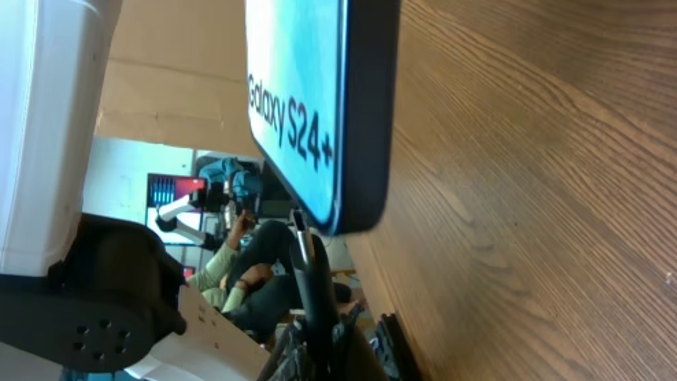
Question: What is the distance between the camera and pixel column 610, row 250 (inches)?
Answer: I'd estimate 12.4 in.

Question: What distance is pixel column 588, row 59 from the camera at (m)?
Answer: It's roughly 0.346 m from the lens.

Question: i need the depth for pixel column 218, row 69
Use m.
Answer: Pixel column 218, row 69 sits about 0.792 m away.

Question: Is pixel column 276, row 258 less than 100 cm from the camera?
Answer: no

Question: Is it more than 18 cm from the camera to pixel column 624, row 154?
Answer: yes

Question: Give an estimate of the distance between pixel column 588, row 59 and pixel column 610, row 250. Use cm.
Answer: Best guess: 14.9 cm.

